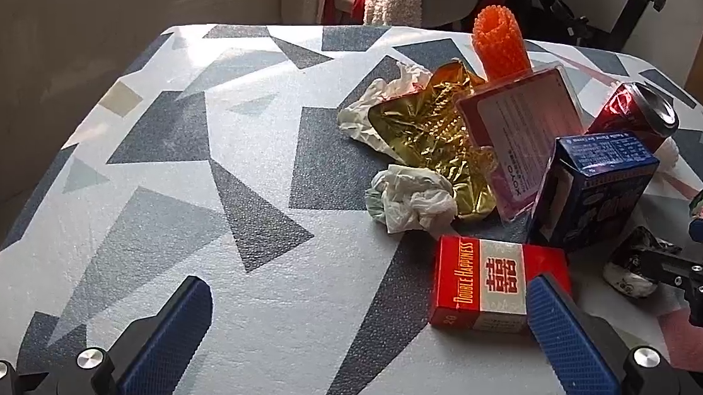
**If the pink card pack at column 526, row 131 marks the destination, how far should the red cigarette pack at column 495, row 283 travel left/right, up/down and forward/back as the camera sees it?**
right 5.8 cm / up 9.9 cm / forward 9.1 cm

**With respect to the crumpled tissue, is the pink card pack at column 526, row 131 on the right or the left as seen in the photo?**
right

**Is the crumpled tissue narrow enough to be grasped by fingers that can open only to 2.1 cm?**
no

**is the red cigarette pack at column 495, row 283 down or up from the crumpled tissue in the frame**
down

